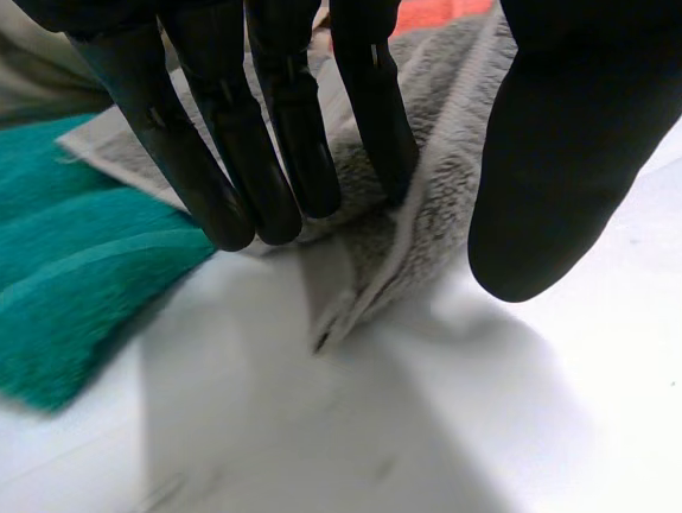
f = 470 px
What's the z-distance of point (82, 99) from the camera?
33.2 cm.
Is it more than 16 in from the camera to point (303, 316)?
No.
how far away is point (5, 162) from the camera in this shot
24.6 cm.
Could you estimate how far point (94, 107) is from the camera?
34.0 cm.
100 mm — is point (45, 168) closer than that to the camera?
No.
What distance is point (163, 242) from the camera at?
19.6 cm.
